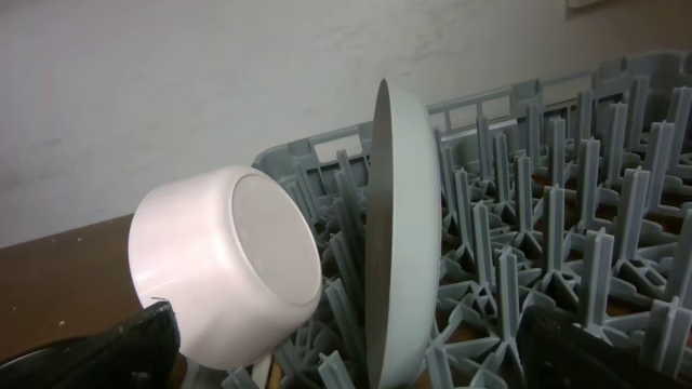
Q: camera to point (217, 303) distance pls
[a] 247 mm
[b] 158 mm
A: [b]
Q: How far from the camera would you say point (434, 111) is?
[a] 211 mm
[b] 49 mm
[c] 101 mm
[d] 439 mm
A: [d]
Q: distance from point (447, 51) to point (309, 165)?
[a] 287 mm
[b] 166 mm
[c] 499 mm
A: [a]
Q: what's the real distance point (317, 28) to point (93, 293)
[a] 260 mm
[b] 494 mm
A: [b]
